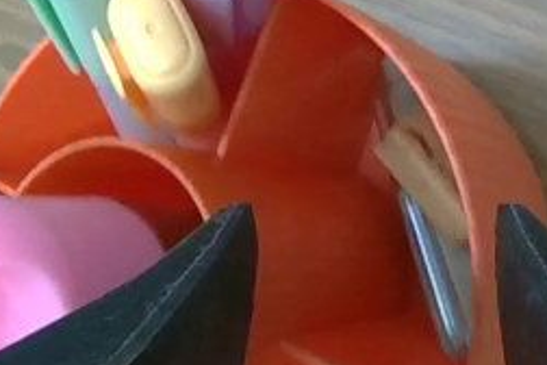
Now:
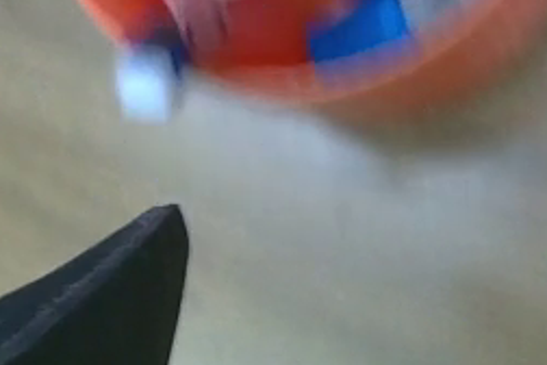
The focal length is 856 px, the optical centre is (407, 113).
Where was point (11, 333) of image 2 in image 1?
on the gripper
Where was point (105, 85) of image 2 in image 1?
hidden
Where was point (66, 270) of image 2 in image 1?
on the gripper
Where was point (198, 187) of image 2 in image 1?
out of view
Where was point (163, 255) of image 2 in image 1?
on the gripper
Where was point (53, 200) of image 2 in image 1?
out of view
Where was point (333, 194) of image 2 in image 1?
out of view
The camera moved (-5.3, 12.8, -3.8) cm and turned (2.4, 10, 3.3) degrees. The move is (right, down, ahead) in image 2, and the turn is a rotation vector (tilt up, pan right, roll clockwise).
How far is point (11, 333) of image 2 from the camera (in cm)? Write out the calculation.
In image 1: it moves with the camera, so can't triangulate
Depth ≈ 9.0 cm
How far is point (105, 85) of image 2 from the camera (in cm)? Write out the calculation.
In image 1: hidden, so can't triangulate
Depth ≈ 32.7 cm
